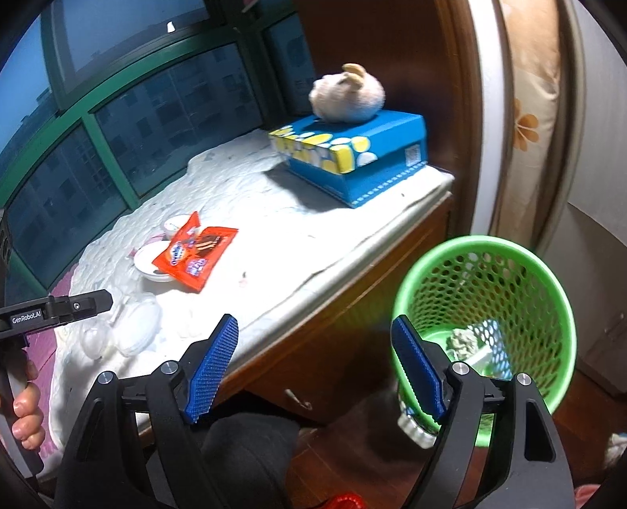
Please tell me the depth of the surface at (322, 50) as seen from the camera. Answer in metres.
About 0.348 metres
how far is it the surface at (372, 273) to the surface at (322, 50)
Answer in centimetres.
About 42.5 centimetres
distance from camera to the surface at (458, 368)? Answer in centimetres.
About 6.5 centimetres
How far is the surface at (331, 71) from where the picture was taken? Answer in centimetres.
About 37.5 centimetres
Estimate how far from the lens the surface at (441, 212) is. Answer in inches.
About 13.9 inches
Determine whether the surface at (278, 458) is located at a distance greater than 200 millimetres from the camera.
Yes
